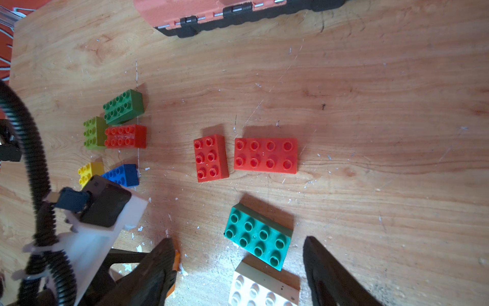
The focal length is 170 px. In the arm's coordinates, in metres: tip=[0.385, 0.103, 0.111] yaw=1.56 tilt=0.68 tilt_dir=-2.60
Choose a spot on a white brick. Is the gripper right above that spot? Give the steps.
White brick: pixel (261, 289)
Going straight down, the gripper lands at: (276, 210)
Error right in the picture ≈ -0.011 m
Error up in the picture ≈ -0.066 m
Picture right, in the arm's axes = (cos(yaw), sin(yaw)) = (cos(1.56), sin(1.56)) = (0.011, 1.000)
Picture up, in the arm's axes = (-sin(yaw), cos(yaw)) = (-1.000, 0.011)
Move = error right × picture right + error up × picture up = -0.011 × (0.011, 1.000) + (-0.066) × (-1.000, 0.011) = (0.066, -0.012) m
Goal = tip + move = (0.385, 0.103) + (0.066, -0.012) = (0.451, 0.091) m
Distance to move = √(0.066² + (-0.012)²) = 0.067 m
Lined up (within 0.02 m)? 0.067 ≥ 0.02, so no
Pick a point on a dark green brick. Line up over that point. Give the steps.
Dark green brick: pixel (258, 237)
Going straight down, the gripper lands at: (276, 210)
Error right in the picture ≈ -0.014 m
Error up in the picture ≈ -0.021 m
Picture right, in the arm's axes = (cos(yaw), sin(yaw)) = (cos(1.56), sin(1.56)) = (0.011, 1.000)
Picture up, in the arm's axes = (-sin(yaw), cos(yaw)) = (-1.000, 0.011)
Move = error right × picture right + error up × picture up = -0.014 × (0.011, 1.000) + (-0.021) × (-1.000, 0.011) = (0.021, -0.014) m
Goal = tip + move = (0.385, 0.103) + (0.021, -0.014) = (0.406, 0.089) m
Distance to move = √(0.021² + (-0.014)²) = 0.025 m
Lined up to begin with (within 0.02 m)? 0.025 ≥ 0.02, so no
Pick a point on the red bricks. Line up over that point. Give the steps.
Red bricks: pixel (265, 155)
Going straight down, the gripper lands at: (276, 210)
Error right in the picture ≈ -0.006 m
Error up in the picture ≈ 0.053 m
Picture right, in the arm's axes = (cos(yaw), sin(yaw)) = (cos(1.56), sin(1.56)) = (0.011, 1.000)
Picture up, in the arm's axes = (-sin(yaw), cos(yaw)) = (-1.000, 0.011)
Move = error right × picture right + error up × picture up = -0.006 × (0.011, 1.000) + 0.053 × (-1.000, 0.011) = (-0.053, -0.005) m
Goal = tip + move = (0.385, 0.103) + (-0.053, -0.005) = (0.332, 0.098) m
Distance to move = √((-0.053)² + (-0.005)²) = 0.053 m
Lined up to begin with (within 0.02 m)? 0.053 ≥ 0.02, so no
